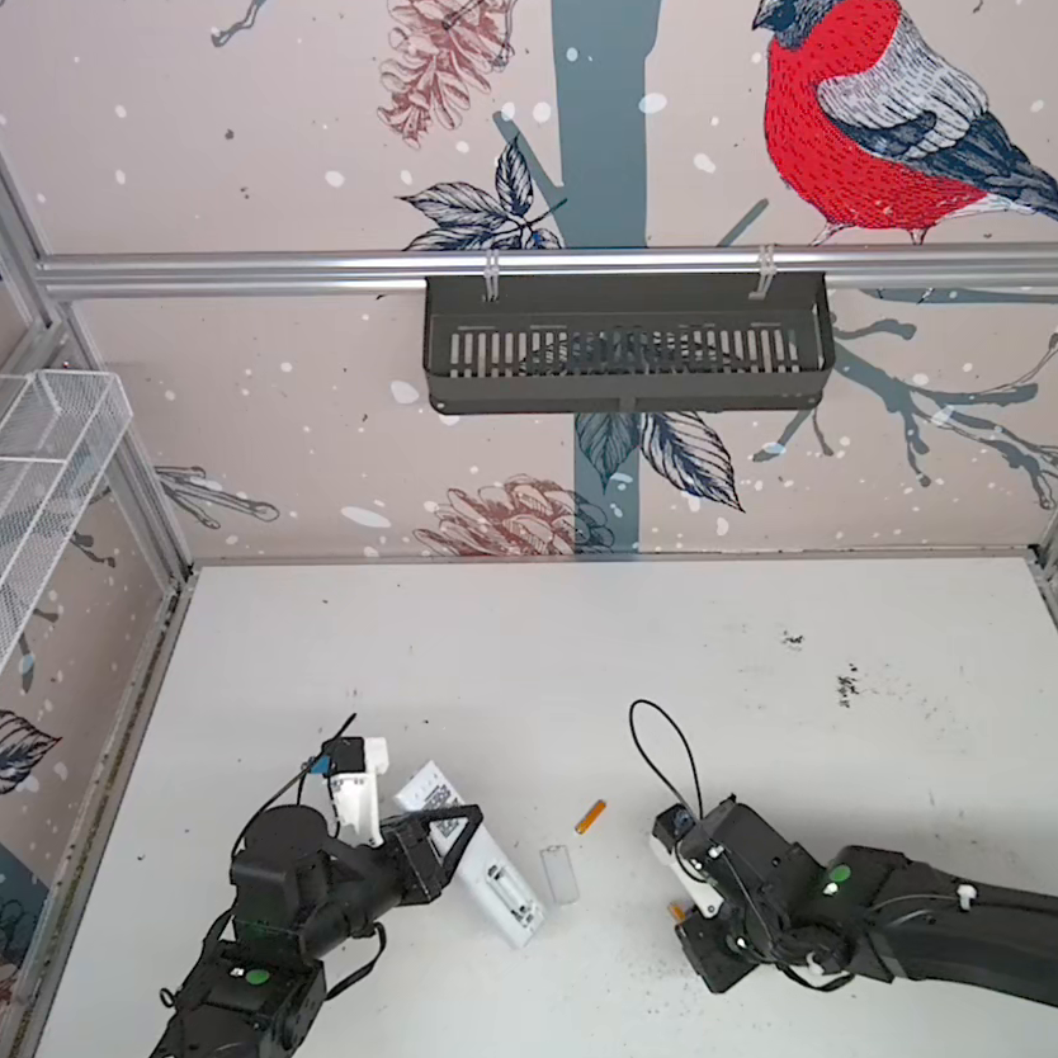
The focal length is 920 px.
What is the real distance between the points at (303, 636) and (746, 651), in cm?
56.6
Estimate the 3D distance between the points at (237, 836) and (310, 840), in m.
0.050
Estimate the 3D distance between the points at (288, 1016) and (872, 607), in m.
0.870
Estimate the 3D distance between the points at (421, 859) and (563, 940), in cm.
24.3
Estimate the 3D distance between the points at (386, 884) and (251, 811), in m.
0.157
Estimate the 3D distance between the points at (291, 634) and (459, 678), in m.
0.244
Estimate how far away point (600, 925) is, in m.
0.915
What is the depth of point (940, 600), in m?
1.196
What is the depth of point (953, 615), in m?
1.187
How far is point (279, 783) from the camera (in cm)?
61.1
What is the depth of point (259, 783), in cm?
61.0
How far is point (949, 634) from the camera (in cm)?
115.8
